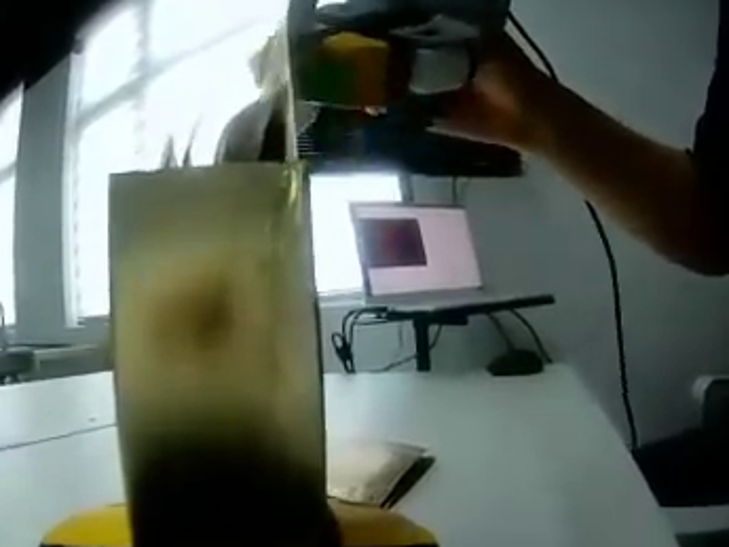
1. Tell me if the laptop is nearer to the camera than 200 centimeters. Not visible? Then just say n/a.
Yes
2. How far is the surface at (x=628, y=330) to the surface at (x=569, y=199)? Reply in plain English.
roughly 40.5 centimeters
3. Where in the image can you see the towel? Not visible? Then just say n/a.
n/a
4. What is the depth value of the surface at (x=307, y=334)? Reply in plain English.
It's roughly 8.2 centimeters from the lens.
